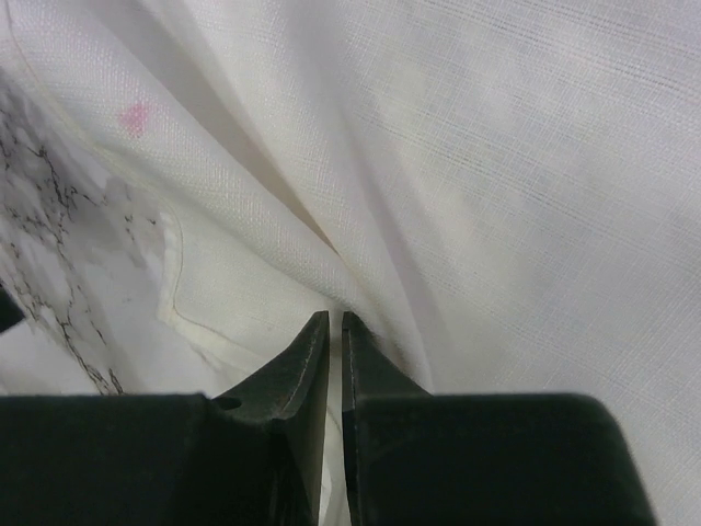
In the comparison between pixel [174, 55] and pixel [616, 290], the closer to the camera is pixel [616, 290].
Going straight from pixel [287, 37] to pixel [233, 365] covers 13 centimeters.
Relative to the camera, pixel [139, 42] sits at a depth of 16 centimeters.
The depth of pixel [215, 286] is 18 centimeters.
